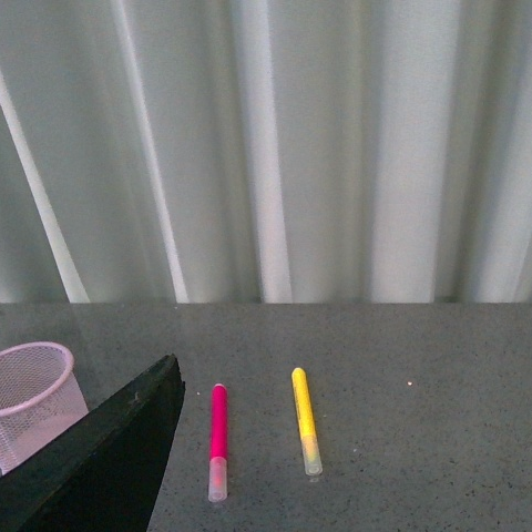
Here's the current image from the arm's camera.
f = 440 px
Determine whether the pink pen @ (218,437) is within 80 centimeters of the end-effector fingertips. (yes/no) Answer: yes
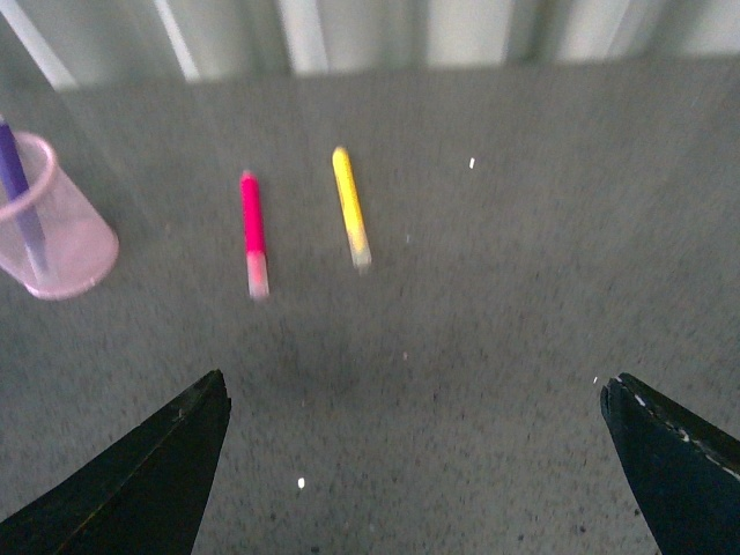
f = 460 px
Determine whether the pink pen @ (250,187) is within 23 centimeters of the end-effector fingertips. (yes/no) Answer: no
